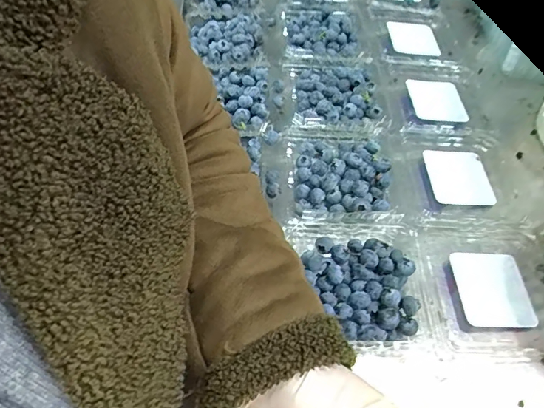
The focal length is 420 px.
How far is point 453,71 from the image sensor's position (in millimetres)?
557

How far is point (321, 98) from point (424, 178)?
146 mm

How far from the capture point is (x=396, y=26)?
656mm

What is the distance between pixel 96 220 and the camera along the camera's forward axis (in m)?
0.16

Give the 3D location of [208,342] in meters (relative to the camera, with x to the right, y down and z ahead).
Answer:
(-0.035, 0.076, 0.232)

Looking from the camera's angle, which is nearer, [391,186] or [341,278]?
[341,278]

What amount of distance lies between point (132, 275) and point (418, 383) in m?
0.29

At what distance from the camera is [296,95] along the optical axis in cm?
49.6

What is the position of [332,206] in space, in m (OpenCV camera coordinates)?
(0.059, 0.003, 0.415)

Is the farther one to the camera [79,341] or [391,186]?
[391,186]

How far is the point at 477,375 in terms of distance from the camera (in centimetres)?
36.1

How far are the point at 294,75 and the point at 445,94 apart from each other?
191mm

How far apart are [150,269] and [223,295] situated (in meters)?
0.07

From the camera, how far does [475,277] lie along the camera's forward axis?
1.261 feet

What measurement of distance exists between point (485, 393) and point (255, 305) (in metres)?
0.26

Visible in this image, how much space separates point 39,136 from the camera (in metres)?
0.14

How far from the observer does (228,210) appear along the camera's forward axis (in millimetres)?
273

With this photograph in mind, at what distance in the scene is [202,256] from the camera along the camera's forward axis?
25.6 cm

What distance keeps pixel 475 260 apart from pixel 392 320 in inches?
4.55

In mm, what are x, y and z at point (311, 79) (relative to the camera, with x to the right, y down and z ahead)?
(48, -150, 508)

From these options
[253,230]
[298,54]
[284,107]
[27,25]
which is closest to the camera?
[27,25]

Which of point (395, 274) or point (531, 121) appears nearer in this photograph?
point (395, 274)

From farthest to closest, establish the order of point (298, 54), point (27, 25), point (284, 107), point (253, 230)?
1. point (298, 54)
2. point (284, 107)
3. point (253, 230)
4. point (27, 25)
